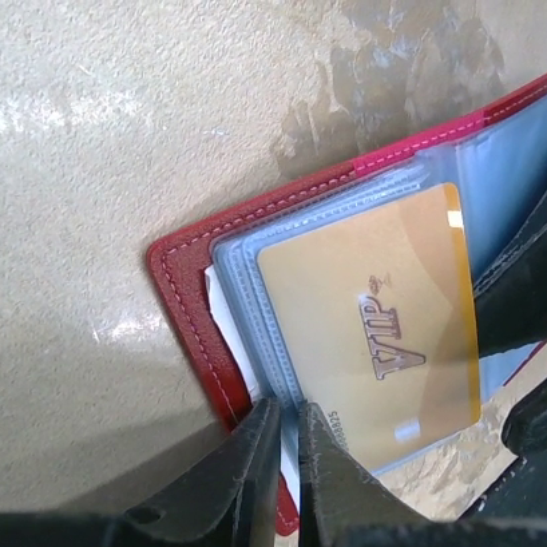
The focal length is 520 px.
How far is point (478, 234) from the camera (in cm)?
15.2
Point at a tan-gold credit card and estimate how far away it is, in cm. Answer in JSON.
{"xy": [371, 294], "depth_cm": 13.7}
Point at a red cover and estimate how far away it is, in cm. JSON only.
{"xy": [178, 257], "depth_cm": 12.1}
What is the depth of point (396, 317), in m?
0.14
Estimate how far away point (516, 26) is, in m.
0.21
